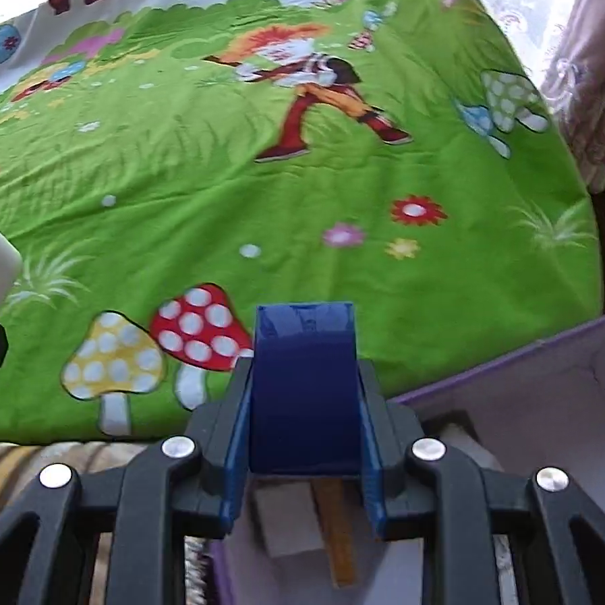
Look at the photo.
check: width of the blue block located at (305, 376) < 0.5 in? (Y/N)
N.
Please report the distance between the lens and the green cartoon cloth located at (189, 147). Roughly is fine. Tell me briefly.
The distance from the camera to the green cartoon cloth located at (189, 147) is 12 in.
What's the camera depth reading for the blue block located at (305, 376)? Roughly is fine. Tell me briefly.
The blue block located at (305, 376) has a depth from the camera of 4 in.
